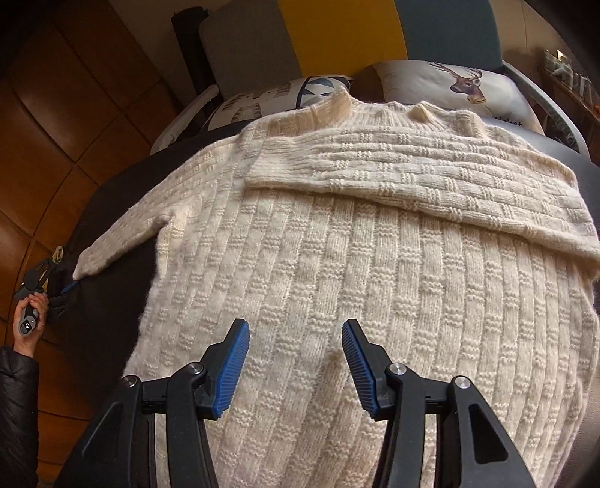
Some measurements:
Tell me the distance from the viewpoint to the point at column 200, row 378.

7.1 centimetres

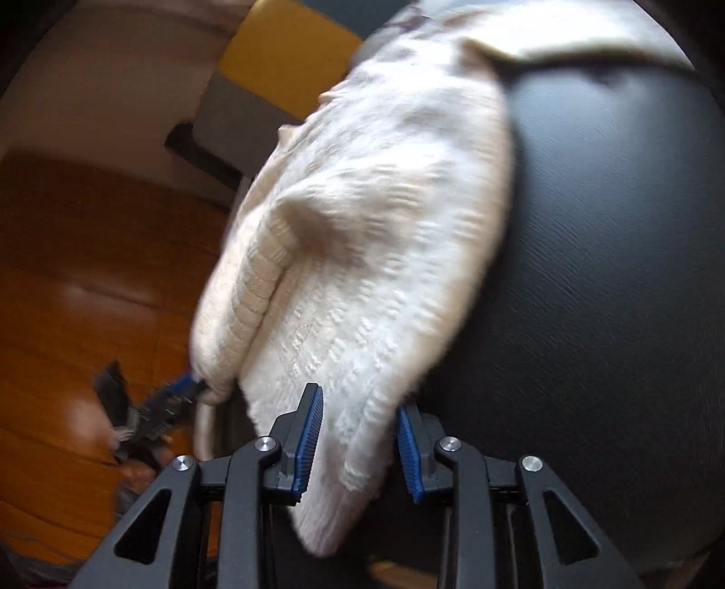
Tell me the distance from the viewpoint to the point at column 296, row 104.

78.9 centimetres

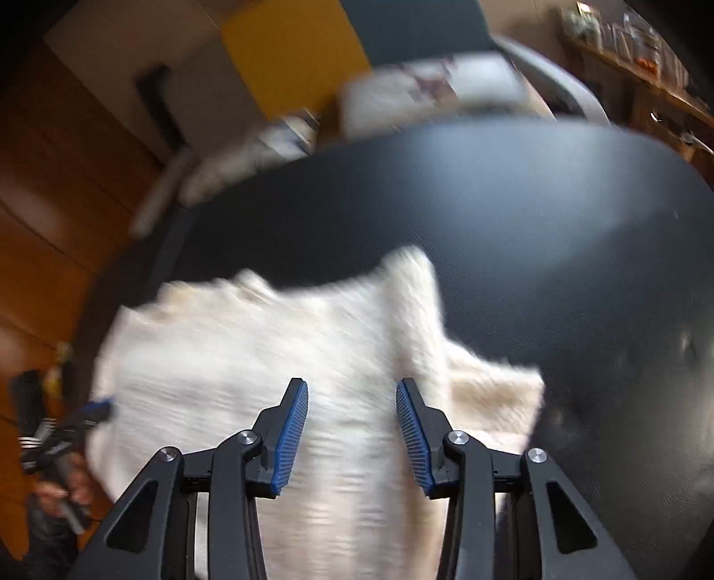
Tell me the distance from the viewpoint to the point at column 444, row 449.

7.0 centimetres

